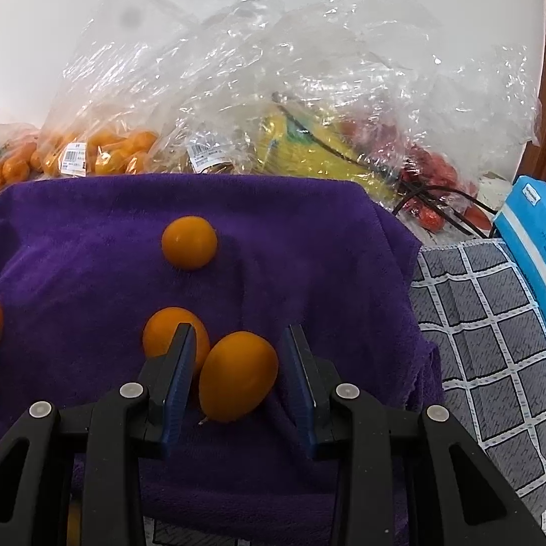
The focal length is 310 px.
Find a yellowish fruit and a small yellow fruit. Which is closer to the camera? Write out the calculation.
Yellowish fruit: pixel (240, 368), depth ≈ 11.8 cm
Small yellow fruit: pixel (188, 238), depth ≈ 18.5 cm
Compare the depths: 11.8 < 18.5
Closer to the camera: yellowish fruit
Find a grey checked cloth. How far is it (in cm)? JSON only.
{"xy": [497, 335], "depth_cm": 14.2}
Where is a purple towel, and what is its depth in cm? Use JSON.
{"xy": [68, 254], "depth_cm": 21.4}
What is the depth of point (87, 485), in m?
0.043
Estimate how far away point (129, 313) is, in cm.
17.4
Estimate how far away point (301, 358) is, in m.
0.092
